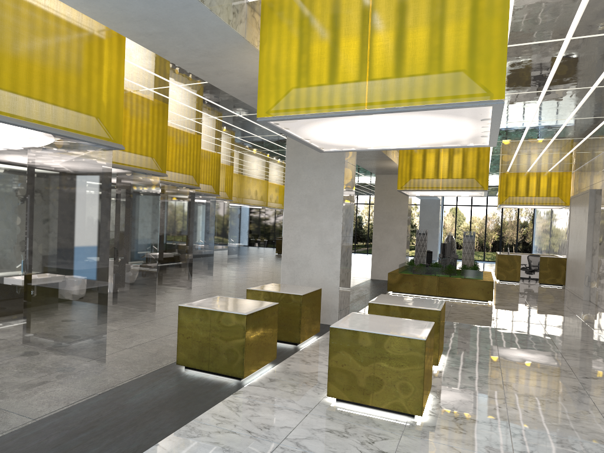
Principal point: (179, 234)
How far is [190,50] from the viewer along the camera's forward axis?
8.09m

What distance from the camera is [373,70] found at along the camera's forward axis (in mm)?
6554

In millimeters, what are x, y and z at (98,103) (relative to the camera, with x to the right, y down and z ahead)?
(-1356, -2187, 8428)

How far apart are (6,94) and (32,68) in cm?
65

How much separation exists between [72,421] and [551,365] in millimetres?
9555

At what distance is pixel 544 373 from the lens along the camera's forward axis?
9526 mm

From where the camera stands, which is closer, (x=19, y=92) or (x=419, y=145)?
(x=19, y=92)

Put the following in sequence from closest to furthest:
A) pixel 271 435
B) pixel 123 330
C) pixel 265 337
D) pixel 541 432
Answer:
pixel 271 435, pixel 541 432, pixel 265 337, pixel 123 330

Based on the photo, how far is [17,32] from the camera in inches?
273

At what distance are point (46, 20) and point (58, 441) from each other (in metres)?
5.76

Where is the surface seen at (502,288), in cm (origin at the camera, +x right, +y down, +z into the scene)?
(1526, 258, 2382)

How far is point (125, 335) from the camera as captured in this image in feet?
37.1

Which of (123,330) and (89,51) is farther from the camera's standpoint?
(123,330)

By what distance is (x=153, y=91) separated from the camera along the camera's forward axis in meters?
12.9

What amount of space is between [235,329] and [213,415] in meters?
1.74

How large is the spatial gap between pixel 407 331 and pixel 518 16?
5.04m

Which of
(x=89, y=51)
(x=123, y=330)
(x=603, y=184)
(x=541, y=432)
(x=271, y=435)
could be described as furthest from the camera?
(x=603, y=184)

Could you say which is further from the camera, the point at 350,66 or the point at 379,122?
the point at 379,122

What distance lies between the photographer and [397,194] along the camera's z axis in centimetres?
2533

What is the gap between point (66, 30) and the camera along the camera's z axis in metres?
7.73

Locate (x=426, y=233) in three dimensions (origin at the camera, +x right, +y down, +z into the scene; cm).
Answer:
(1068, -4, 2181)

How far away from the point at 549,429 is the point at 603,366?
496 centimetres

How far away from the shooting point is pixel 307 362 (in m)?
9.66
